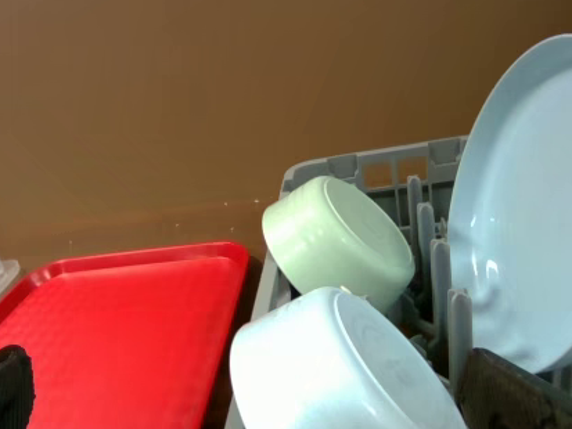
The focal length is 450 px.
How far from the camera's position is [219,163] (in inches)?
24.92

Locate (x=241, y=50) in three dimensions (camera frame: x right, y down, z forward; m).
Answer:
(-0.056, -0.205, 0.554)

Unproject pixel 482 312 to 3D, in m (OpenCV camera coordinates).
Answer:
(0.133, 0.066, 0.320)

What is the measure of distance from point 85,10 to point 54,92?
0.421ft

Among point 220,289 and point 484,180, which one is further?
point 220,289

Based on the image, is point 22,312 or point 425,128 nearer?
point 22,312

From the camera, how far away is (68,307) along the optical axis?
48.1cm

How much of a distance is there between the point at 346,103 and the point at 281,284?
336 mm

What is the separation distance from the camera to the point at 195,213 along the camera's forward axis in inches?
25.44

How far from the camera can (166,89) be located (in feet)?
1.938

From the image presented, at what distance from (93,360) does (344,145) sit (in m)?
0.391

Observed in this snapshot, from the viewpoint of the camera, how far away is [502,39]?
517 millimetres

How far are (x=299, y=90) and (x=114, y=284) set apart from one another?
328mm

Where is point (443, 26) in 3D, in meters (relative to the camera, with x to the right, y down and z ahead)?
(0.177, -0.212, 0.517)

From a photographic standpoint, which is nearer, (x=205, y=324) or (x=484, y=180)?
(x=484, y=180)

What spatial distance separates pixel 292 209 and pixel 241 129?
31.5cm

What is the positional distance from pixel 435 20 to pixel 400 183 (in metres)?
0.206

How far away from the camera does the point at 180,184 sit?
25.87 inches

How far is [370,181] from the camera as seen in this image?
0.458m

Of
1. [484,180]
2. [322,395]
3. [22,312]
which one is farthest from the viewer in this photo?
[22,312]

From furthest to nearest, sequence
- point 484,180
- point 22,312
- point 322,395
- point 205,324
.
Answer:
point 22,312
point 205,324
point 484,180
point 322,395

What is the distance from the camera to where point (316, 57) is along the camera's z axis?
0.549 metres

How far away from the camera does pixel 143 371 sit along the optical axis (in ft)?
1.223
